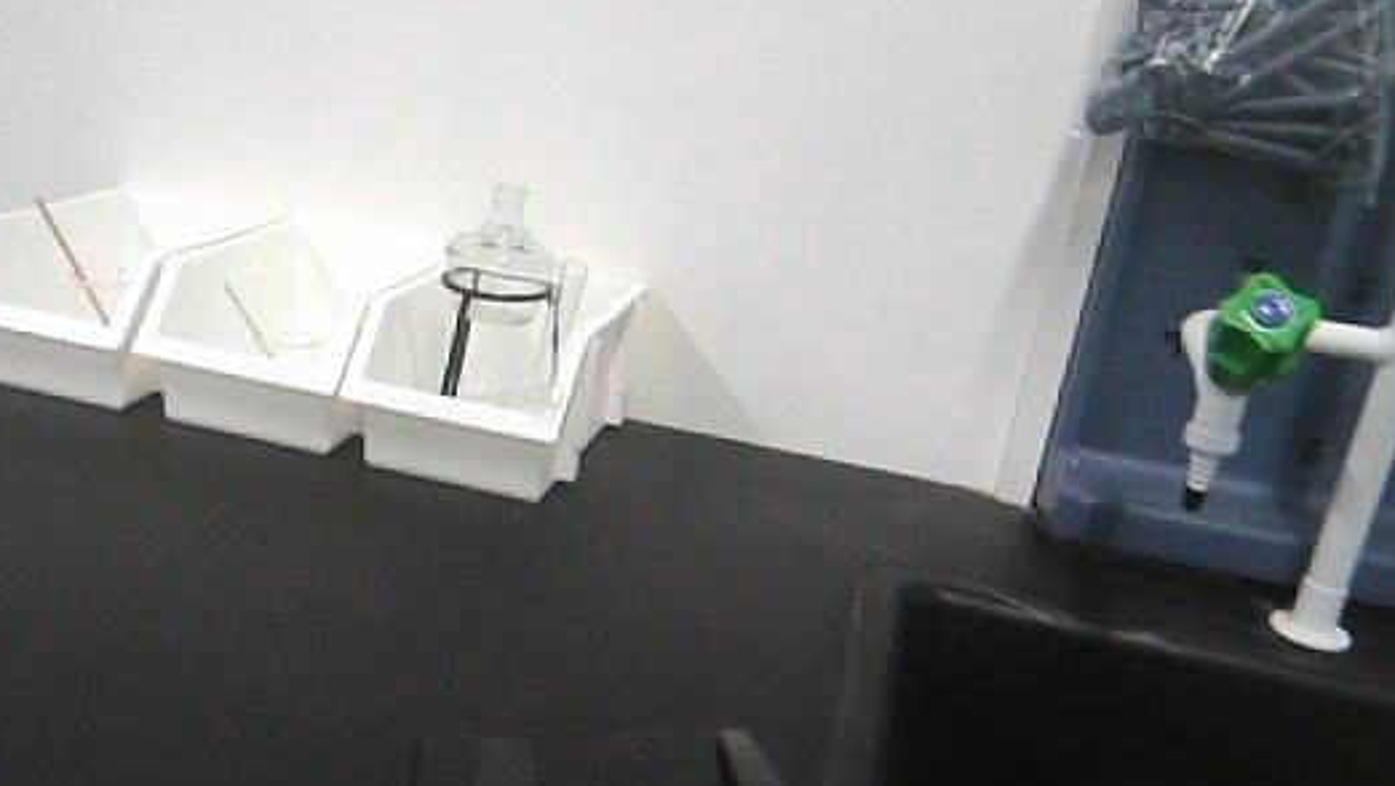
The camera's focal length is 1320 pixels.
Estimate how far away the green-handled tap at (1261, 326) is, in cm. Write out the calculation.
Physical span: about 5.5 cm
Edge pixels: (1233, 392), (1281, 282)
Apparent span = sqrt((1281 - 1233)^2 + (392 - 282)^2) = 120 px
Depth = focal length * physical span / apparent span = 1320 * 5.5 / 120 = 60.5 cm
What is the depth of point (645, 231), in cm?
101.7
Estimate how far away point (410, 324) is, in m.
0.943
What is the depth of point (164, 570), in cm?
73.5
